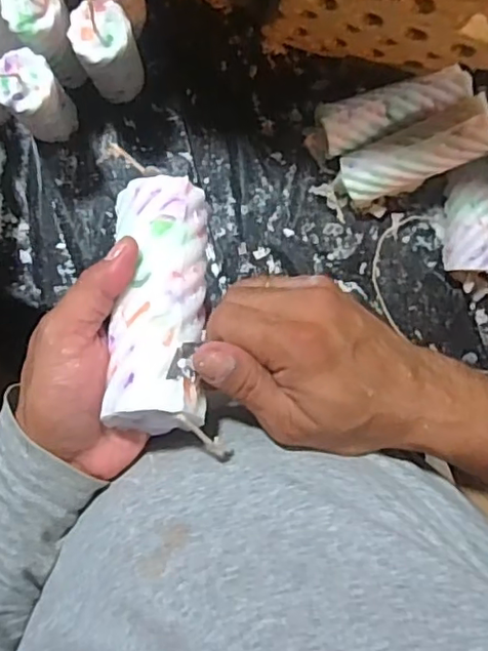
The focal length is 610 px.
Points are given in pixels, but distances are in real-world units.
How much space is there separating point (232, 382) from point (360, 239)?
15.46 inches

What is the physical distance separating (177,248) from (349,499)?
0.498 feet

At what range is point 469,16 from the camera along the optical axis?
0.45 meters

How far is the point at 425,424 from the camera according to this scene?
330 mm

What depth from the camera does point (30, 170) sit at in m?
0.62

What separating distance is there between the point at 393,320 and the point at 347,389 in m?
0.37

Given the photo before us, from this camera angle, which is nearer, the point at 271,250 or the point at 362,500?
the point at 362,500

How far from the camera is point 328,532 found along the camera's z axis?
0.925 ft

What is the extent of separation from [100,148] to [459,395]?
0.45 meters

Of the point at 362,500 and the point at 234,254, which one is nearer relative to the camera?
the point at 362,500

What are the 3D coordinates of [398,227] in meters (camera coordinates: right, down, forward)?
(0.155, -0.104, 0.658)

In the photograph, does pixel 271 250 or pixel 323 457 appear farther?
pixel 271 250

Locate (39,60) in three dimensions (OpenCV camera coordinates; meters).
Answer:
(-0.175, -0.225, 0.490)

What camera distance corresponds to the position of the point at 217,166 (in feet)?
2.09

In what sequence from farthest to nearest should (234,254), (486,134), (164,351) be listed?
(234,254), (486,134), (164,351)

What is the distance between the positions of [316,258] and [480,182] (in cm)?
16.6

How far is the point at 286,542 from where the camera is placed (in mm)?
277

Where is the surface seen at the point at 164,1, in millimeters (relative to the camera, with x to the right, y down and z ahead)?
(-86, -339, 621)

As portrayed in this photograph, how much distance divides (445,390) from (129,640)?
20.0 cm

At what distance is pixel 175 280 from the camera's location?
31.6cm

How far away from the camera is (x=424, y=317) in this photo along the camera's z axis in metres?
0.67

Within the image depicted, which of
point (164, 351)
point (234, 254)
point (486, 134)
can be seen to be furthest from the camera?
point (234, 254)

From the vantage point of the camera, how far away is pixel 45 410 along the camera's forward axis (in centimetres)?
29.0
